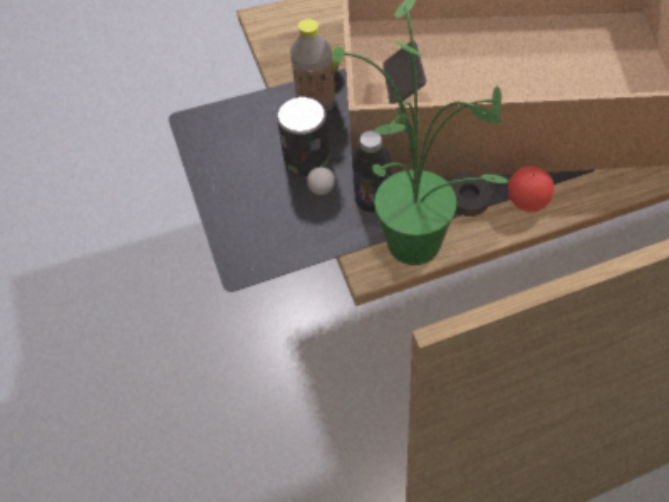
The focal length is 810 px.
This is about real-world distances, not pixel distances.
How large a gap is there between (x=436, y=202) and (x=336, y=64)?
0.40 meters

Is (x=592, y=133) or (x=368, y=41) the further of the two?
(x=368, y=41)

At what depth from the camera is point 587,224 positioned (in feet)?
4.14

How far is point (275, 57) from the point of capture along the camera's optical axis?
1490 millimetres

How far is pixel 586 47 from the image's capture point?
1.46 m

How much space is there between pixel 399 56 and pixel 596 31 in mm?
415

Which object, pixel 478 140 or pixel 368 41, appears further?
pixel 368 41

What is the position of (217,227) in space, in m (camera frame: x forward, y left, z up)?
(1.280, 0.174, 0.037)

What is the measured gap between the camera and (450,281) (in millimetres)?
1966

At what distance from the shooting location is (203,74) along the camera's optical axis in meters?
2.41

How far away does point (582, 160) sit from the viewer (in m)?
1.28

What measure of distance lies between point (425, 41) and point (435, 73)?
8.7 cm

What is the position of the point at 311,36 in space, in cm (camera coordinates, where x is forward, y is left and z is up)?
(128.1, 3.7, 33.8)

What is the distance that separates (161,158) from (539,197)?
1285 millimetres

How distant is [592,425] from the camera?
4.069 ft

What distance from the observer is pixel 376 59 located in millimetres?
1469
